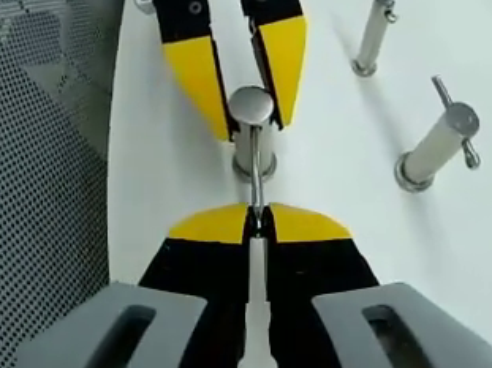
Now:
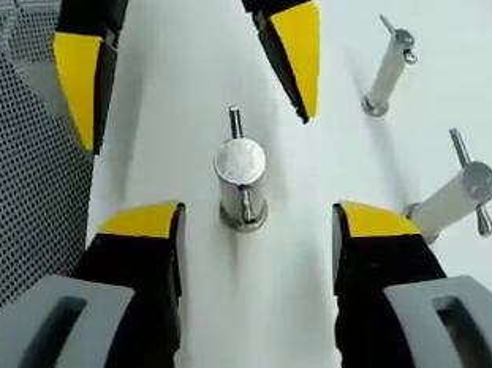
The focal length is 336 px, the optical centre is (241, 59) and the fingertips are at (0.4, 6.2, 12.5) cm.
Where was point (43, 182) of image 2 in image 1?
[57, 171]
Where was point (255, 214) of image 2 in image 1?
[265, 167]
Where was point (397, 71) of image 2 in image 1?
[381, 32]
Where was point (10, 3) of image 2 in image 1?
[15, 5]
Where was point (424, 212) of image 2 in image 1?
[418, 156]
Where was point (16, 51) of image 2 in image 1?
[25, 49]
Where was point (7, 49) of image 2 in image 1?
[16, 47]
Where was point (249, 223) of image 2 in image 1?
[259, 175]
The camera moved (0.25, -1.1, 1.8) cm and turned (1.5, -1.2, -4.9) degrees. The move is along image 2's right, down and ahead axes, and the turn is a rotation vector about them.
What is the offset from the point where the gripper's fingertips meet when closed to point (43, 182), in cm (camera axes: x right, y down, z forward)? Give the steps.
Match in image 1: (57, 171)
Lens distortion: too large to triangulate
Depth by eye ≈ 18.2 cm
Right of the camera ≈ -13.0 cm
Down from the camera ≈ 8.1 cm
From the fingertips = (right, down, depth) − fingertips = (-13.0, 8.1, 18.2) − (0.4, 6.2, 12.5) = (-13.4, 1.9, 5.7) cm
Would the fingertips close on that exact spot? no
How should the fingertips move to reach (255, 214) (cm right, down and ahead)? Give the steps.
Match in image 1: (265, 167)
Lens distortion: too large to triangulate
Depth by eye ≈ 14.0 cm
Right of the camera ≈ 0.6 cm
Down from the camera ≈ 7.0 cm
From the fingertips = (right, down, depth) − fingertips = (0.6, 7.0, 14.0) − (0.4, 6.2, 12.5) = (0.2, 0.8, 1.5) cm
Would the fingertips close on that exact spot? maybe
